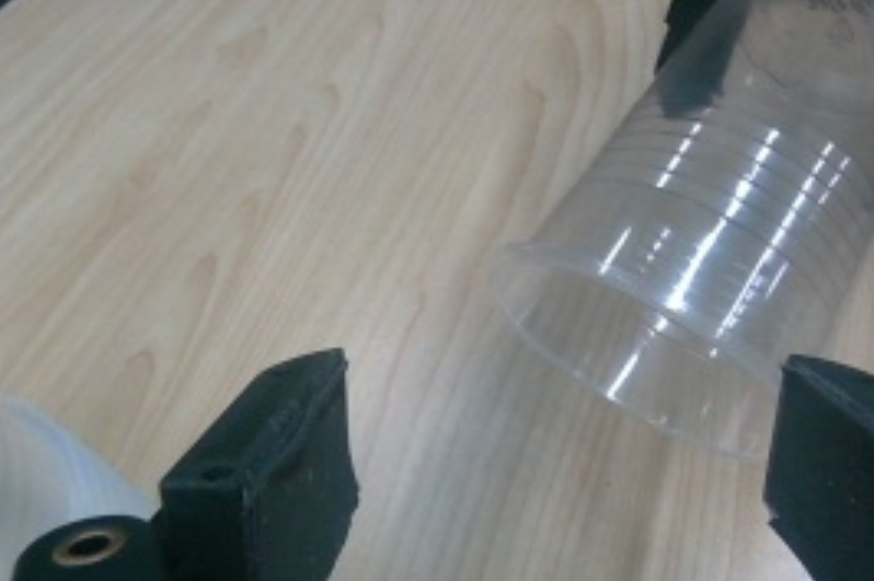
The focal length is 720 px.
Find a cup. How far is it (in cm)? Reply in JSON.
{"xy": [678, 280], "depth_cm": 12.2}
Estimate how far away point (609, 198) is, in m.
0.133
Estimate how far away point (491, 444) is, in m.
0.225
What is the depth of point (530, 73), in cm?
33.8
